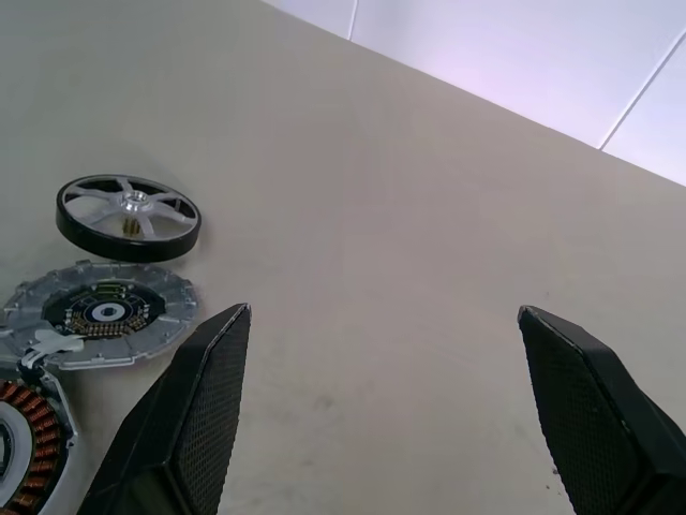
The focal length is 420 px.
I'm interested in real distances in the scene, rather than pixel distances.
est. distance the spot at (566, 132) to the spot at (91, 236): 0.65 metres
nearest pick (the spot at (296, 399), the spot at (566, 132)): the spot at (296, 399)
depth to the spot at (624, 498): 0.06 metres
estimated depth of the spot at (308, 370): 0.24 metres
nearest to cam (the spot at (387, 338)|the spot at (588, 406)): the spot at (588, 406)
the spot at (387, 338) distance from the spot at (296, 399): 0.07 metres
